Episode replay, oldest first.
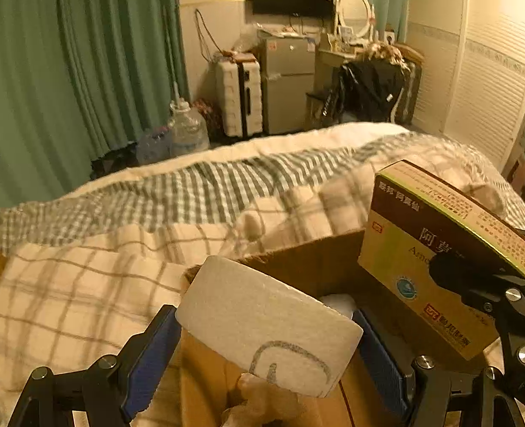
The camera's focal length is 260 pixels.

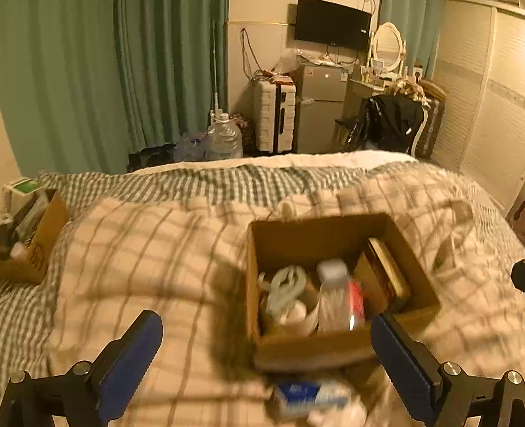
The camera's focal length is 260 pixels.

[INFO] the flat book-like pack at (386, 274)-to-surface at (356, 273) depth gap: 7.0 centimetres
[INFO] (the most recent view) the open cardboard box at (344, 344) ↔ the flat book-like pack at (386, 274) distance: 12.6 centimetres
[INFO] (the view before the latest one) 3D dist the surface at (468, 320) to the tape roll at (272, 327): 10.3 centimetres
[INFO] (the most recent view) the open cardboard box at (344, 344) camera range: 22.8 centimetres
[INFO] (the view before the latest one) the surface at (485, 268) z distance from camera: 7.7 centimetres
